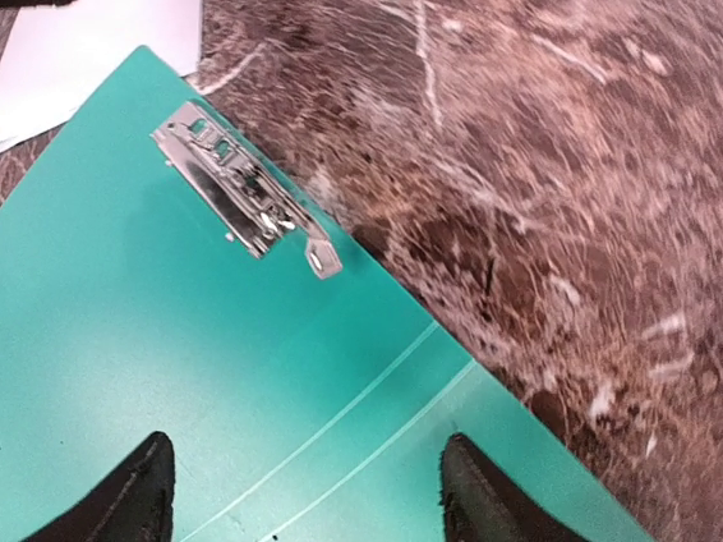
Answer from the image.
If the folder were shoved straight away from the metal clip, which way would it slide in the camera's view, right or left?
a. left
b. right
a
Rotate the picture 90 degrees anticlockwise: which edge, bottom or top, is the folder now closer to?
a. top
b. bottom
b
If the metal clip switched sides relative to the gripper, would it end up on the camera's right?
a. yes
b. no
a
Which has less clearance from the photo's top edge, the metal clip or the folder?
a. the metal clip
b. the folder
a
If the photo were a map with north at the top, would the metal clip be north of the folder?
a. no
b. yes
b
